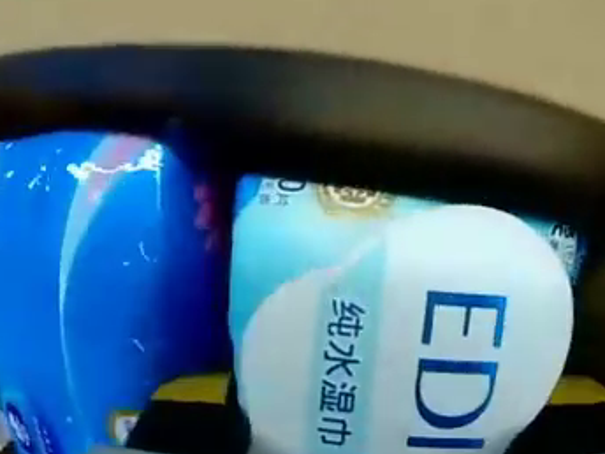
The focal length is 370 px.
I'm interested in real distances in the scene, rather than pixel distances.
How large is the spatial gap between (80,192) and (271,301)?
0.062m

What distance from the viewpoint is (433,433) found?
69mm

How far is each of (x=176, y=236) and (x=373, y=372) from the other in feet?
0.192

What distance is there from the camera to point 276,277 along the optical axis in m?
0.085

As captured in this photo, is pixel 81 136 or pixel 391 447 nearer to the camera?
pixel 391 447

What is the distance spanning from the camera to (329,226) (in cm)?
8.4

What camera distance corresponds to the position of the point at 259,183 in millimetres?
89

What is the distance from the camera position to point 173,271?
9.3 cm

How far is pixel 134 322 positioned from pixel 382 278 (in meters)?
0.064

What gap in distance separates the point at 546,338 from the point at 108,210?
109mm

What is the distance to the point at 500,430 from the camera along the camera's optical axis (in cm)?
6.6

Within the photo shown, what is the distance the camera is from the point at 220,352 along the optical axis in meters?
0.105

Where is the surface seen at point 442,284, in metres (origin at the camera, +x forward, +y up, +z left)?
(0.071, -0.012, -0.028)

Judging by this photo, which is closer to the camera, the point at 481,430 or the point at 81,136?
the point at 481,430

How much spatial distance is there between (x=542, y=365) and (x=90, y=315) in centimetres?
11.1

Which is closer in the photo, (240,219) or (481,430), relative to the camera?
(481,430)

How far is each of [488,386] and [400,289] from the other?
0.097ft

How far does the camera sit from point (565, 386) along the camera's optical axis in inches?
2.92

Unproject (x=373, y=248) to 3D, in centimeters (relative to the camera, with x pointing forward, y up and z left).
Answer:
(7.5, -0.5, -1.4)

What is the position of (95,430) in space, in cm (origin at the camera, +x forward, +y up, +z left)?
(8.4, -5.9, 6.3)

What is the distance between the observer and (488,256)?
0.227ft
